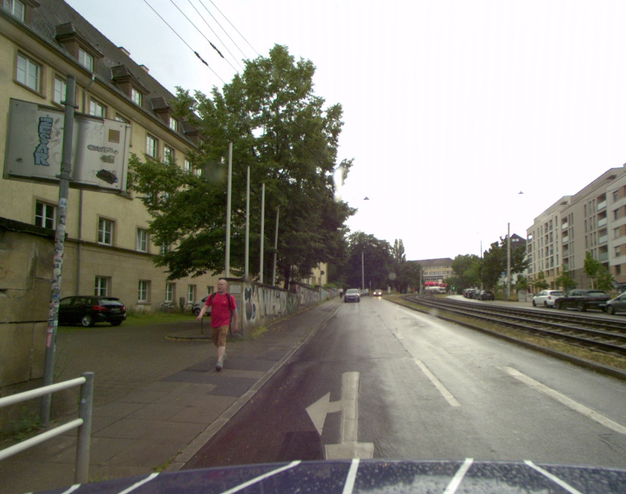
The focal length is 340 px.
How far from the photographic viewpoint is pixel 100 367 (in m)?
7.69

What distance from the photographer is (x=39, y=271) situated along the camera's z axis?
160 inches

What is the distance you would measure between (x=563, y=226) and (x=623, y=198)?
22.2 meters

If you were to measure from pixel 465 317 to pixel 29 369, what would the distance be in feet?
55.9

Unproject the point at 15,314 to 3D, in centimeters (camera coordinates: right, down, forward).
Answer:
(-298, 72, 379)

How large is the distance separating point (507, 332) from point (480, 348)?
2.80m

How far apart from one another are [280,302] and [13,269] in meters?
12.1

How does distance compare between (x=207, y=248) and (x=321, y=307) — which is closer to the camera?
(x=207, y=248)

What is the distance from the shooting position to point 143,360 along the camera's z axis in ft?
26.9

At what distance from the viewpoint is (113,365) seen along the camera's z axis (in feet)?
25.8

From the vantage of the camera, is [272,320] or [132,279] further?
[132,279]

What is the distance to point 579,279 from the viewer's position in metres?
58.1

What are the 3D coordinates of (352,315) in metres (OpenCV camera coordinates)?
(2.50, 4.24, 20.13)

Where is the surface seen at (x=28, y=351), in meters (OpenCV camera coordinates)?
(-2.98, 1.14, 3.89)

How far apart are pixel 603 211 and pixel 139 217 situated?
67.0 m

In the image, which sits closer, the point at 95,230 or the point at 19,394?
the point at 19,394

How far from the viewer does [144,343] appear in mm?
11528

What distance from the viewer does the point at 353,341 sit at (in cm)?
1065

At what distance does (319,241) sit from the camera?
781 inches

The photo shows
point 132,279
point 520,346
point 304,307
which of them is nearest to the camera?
point 520,346

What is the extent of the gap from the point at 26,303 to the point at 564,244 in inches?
3304

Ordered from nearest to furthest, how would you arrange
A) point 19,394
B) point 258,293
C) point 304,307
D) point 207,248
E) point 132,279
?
point 19,394 < point 258,293 < point 207,248 < point 304,307 < point 132,279

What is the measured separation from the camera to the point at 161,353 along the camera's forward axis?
9.15m
